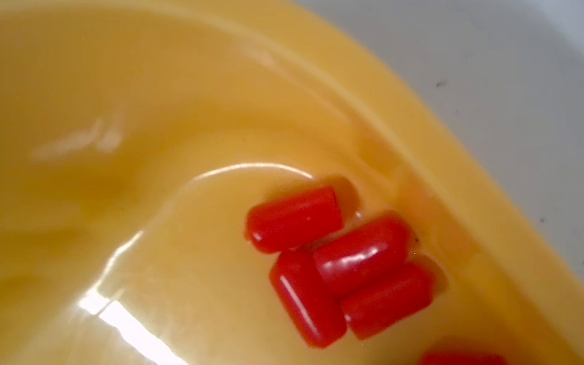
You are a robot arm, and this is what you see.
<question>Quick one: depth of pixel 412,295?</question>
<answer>9.1 centimetres</answer>
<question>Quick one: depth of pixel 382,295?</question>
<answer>9.2 centimetres</answer>
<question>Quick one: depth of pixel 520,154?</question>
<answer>9.9 centimetres</answer>
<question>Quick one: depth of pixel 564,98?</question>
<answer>9.6 centimetres</answer>
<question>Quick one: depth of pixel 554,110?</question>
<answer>9.7 centimetres</answer>
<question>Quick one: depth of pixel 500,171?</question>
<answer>10.0 centimetres</answer>
